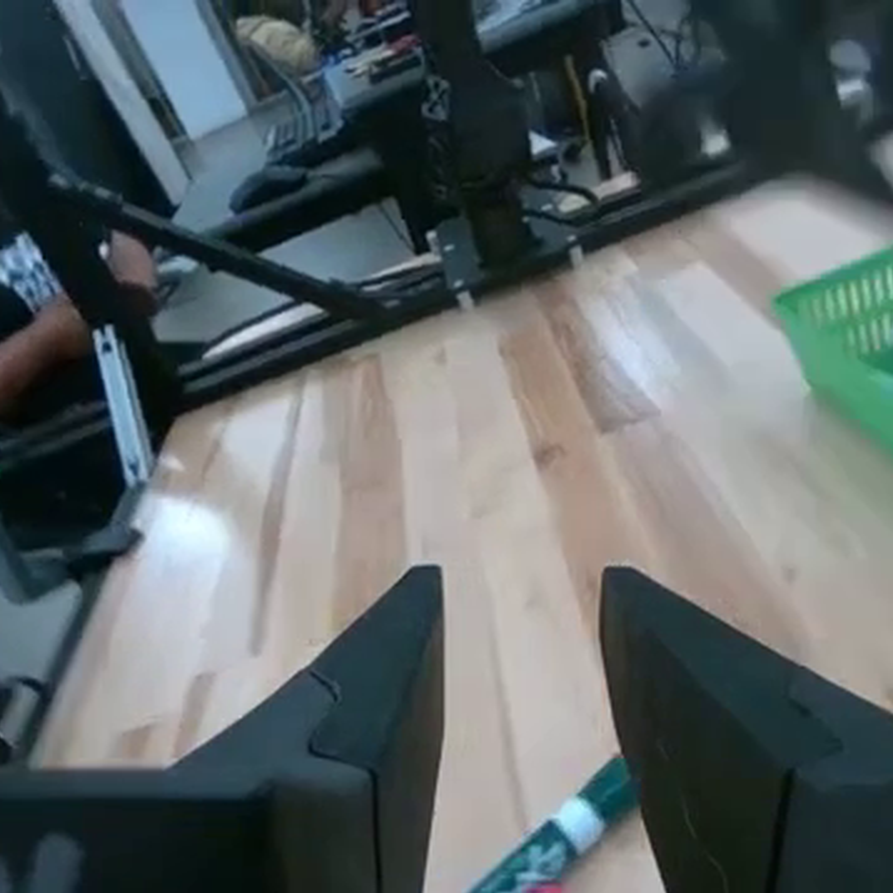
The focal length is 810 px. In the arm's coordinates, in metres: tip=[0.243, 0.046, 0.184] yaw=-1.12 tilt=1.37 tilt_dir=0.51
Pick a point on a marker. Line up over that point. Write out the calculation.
Marker: at (572, 826)
Going straight down, the gripper lands: below the image
Gap right in the image ~ -0.027 m
Gap up in the image ~ 0.090 m
Image right, in the arm's axes = (cos(yaw), sin(yaw)) = (cos(-1.12), sin(-1.12)) = (0.436, -0.900)
Image up, in the arm's axes = (-sin(yaw), cos(yaw)) = (0.900, 0.436)
Move = gap right * image right + gap up * image up = -0.027 * (0.436, -0.900) + 0.090 * (0.900, 0.436) = (0.069, 0.064) m
Target = tip + move = (0.243, 0.046) + (0.069, 0.064) = (0.312, 0.110) m
Length of the move = sqrt(0.069**2 + 0.064**2) = 0.094 m
Lined up before moving (within 0.02 m)? 0.094 >= 0.02, so no
